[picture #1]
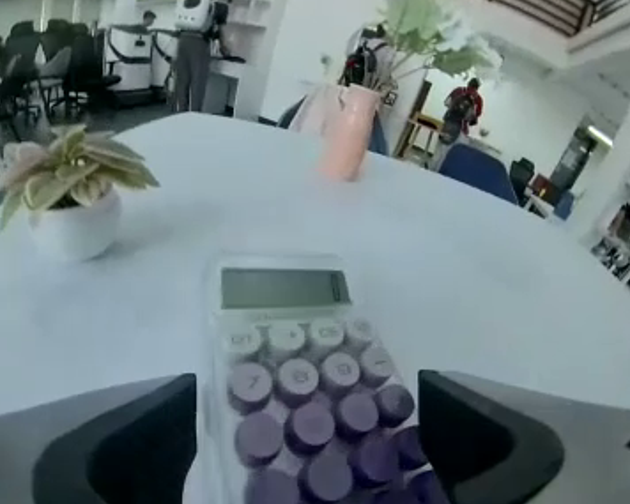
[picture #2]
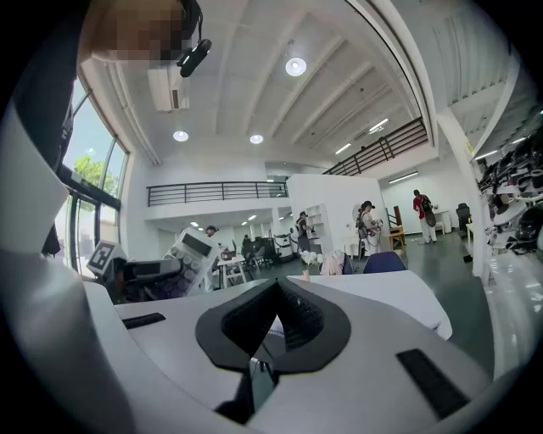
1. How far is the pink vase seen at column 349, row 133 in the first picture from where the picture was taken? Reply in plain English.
About 0.34 m.
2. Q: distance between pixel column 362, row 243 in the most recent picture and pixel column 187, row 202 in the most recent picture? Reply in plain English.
Around 5.76 m, point to point.
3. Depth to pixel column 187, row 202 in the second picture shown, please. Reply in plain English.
Estimated at 4.36 m.
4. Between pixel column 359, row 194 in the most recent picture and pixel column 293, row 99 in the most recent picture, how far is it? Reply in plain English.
Approximately 4.58 m.
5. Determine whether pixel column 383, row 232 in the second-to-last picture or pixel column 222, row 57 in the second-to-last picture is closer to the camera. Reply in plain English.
Going with pixel column 383, row 232 in the second-to-last picture.
